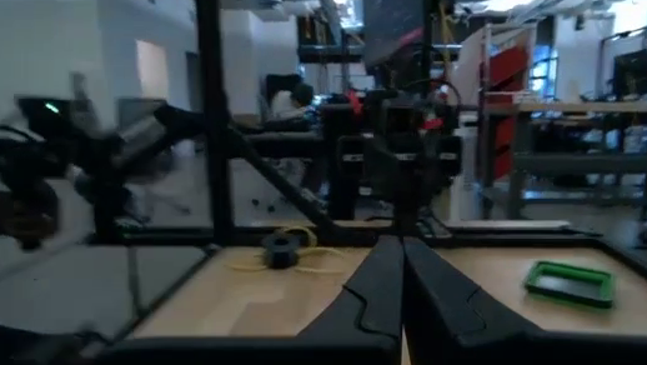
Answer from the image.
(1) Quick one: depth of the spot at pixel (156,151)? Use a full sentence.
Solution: Measured from the camera, the spot at pixel (156,151) is 88.5 cm away.
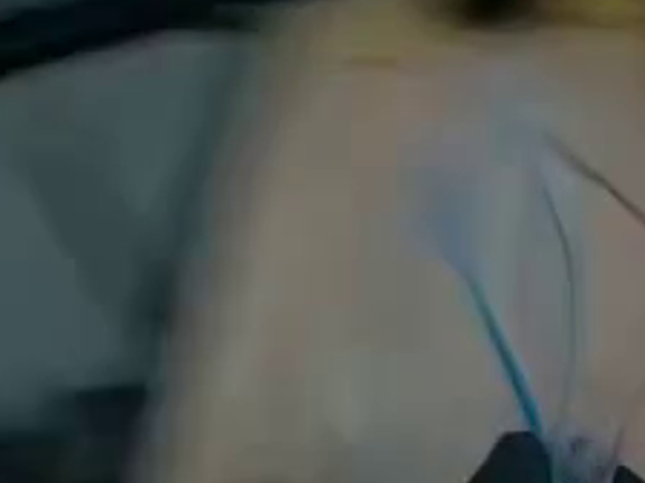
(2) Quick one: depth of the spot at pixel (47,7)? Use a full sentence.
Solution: Measured from the camera, the spot at pixel (47,7) is 68.3 cm away.
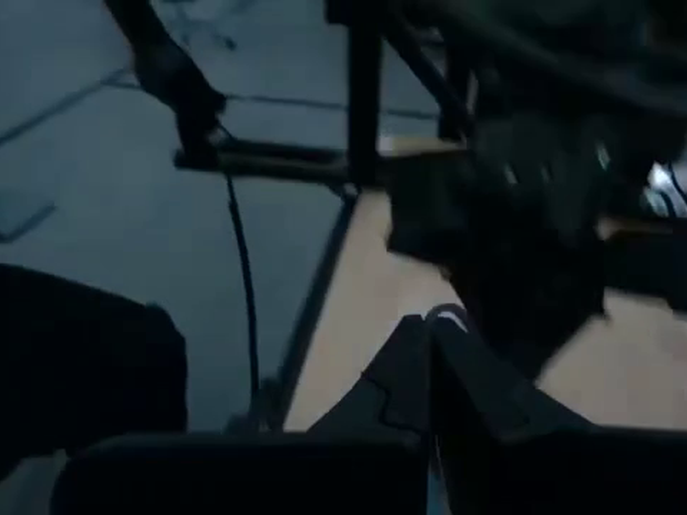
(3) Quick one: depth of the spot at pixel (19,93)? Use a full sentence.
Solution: Measured from the camera, the spot at pixel (19,93) is 270.1 cm away.
